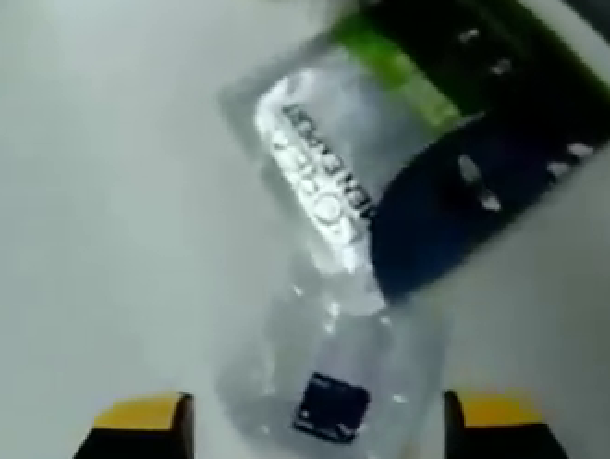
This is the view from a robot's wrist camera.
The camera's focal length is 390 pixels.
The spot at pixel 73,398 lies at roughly 14.7 cm from the camera.
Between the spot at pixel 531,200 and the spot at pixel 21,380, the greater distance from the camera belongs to the spot at pixel 21,380.
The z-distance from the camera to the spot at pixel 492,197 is 13.2 cm.
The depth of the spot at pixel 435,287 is 13.0 cm.
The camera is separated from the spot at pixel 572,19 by 14.7 cm.
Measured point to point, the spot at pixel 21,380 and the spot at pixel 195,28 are 21.3 cm apart.
